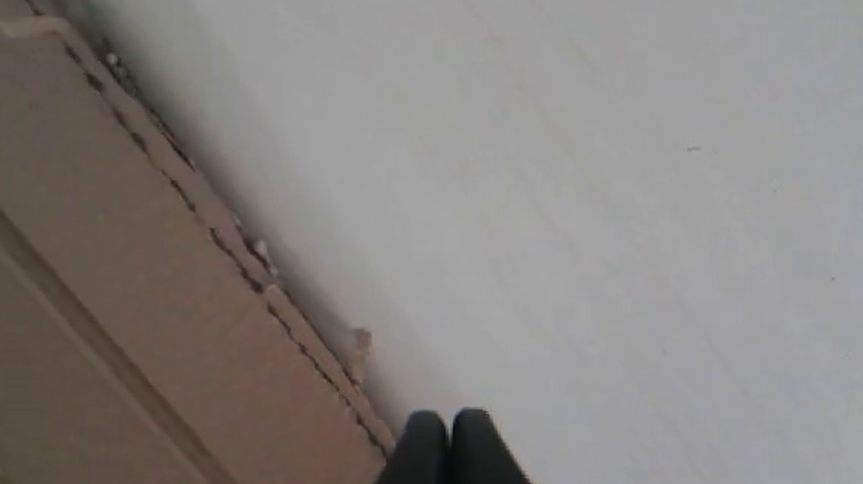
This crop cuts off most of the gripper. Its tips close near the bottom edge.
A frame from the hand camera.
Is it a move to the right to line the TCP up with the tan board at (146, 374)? no
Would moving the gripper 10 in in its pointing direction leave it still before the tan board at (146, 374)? no
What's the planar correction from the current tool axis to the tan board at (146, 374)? 4.0 in left, 1.9 in down
